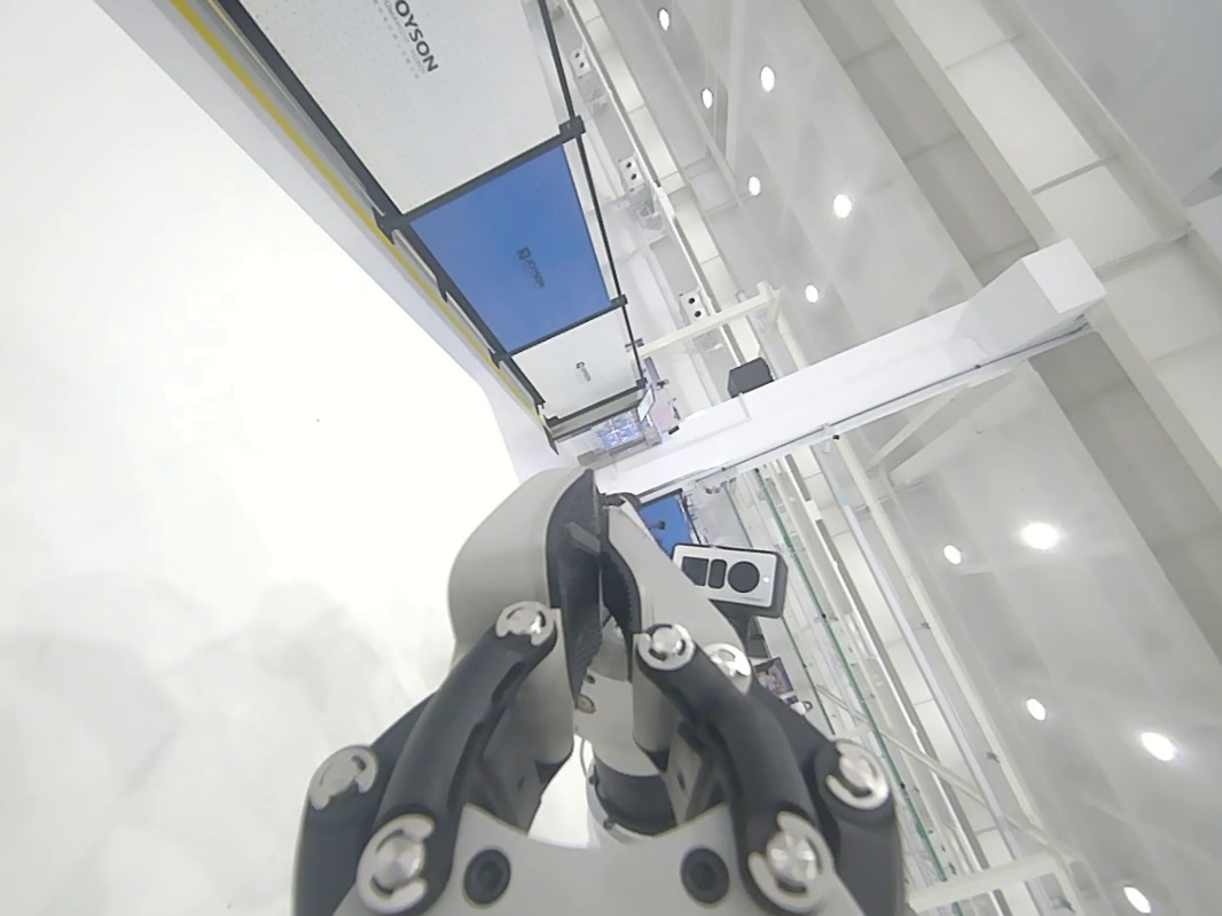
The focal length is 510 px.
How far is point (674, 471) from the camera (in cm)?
351.7
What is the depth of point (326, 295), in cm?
38.9
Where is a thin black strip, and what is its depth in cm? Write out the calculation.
Location: (572, 127)
Edge pixels: (382, 228), (583, 123)
Size in the image = √((583 - 382)² + (228 - 123)²) = 227 px
Physical size ≈ 81.9 cm
Distance from the camera = focal length · physical size / size in the image = 510 · 81.9 / 227 = 184.0 cm
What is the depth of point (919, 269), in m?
3.370
